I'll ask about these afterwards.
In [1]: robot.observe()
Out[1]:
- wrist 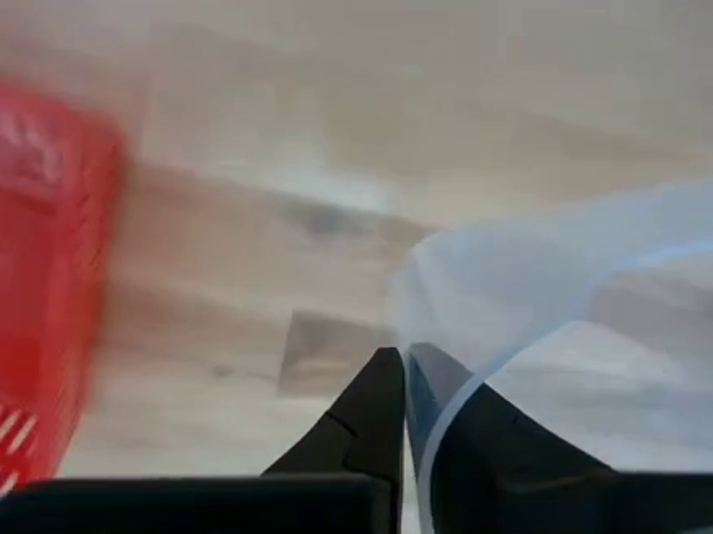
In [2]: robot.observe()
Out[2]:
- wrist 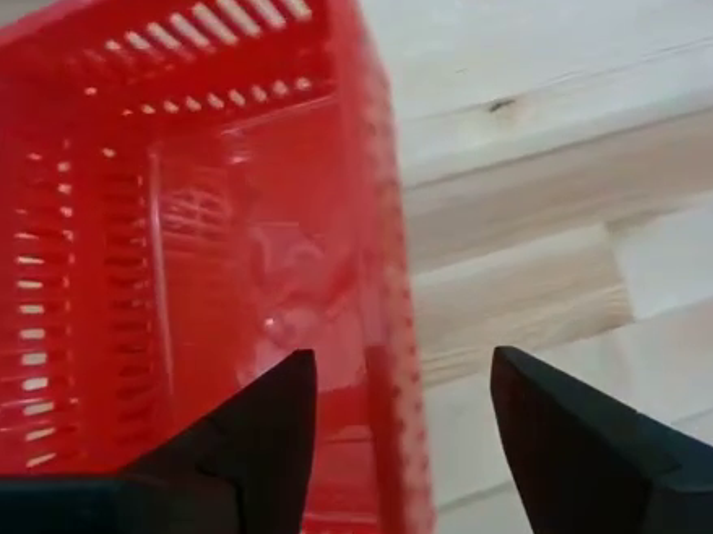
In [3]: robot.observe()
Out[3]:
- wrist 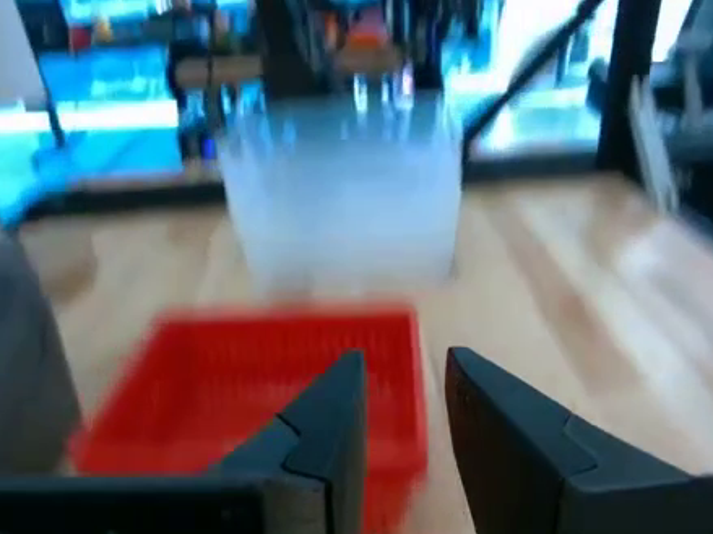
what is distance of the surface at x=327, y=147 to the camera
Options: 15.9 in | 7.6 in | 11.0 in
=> 15.9 in
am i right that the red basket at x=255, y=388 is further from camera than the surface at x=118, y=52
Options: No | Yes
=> No
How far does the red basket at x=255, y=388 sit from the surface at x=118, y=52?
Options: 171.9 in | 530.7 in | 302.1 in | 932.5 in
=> 171.9 in
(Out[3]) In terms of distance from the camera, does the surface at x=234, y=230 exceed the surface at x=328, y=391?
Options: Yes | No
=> Yes
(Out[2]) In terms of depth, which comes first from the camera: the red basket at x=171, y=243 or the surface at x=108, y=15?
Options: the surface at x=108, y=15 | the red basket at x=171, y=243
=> the surface at x=108, y=15
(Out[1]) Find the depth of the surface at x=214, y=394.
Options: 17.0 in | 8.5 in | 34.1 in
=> 8.5 in
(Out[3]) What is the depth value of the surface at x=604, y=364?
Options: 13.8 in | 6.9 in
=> 13.8 in
